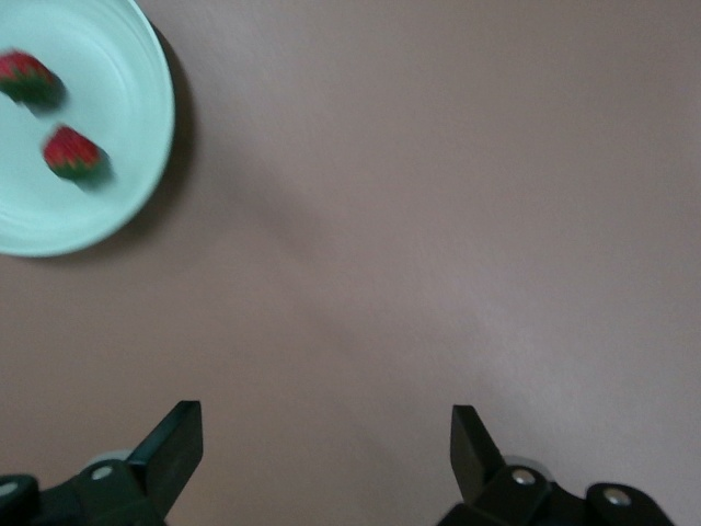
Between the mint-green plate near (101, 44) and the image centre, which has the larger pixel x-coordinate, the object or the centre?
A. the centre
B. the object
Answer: A
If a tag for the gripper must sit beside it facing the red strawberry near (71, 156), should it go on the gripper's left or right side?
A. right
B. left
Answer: B
